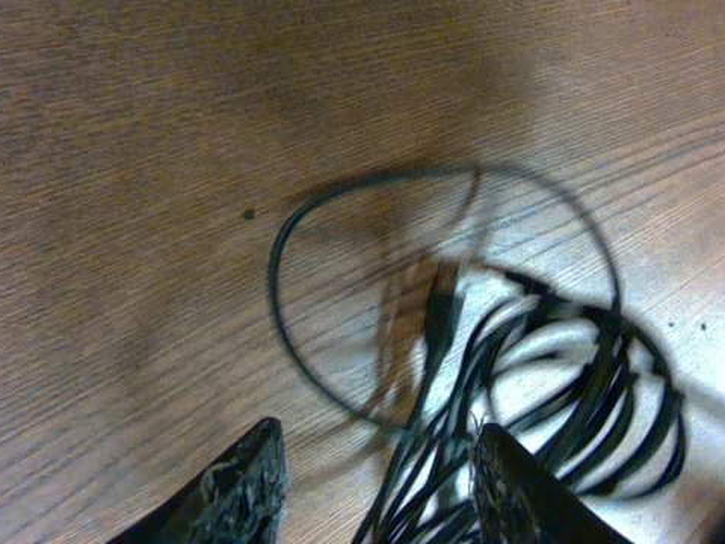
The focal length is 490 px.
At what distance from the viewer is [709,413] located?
1.139 ft

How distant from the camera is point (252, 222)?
0.556 ft

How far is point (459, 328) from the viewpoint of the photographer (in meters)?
0.220

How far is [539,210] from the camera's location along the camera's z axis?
234 millimetres

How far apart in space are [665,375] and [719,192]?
0.127 metres

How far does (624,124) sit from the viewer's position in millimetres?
256

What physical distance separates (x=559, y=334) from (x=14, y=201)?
0.234m

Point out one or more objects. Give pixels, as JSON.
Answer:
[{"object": "cables", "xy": [556, 377]}]

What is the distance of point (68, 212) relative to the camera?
0.144 metres

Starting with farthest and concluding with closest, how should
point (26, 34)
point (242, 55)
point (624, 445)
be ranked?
1. point (624, 445)
2. point (242, 55)
3. point (26, 34)

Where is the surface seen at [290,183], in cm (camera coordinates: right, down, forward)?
(-2.5, -3.1, 17.4)

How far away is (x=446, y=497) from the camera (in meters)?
0.227

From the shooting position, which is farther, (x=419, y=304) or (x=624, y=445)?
(x=624, y=445)

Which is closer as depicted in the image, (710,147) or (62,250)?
(62,250)

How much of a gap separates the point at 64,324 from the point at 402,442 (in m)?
0.136

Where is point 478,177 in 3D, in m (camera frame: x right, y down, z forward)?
(0.051, -0.041, 0.213)

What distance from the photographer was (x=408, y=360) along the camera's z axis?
20.9 centimetres

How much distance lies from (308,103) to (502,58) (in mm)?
94
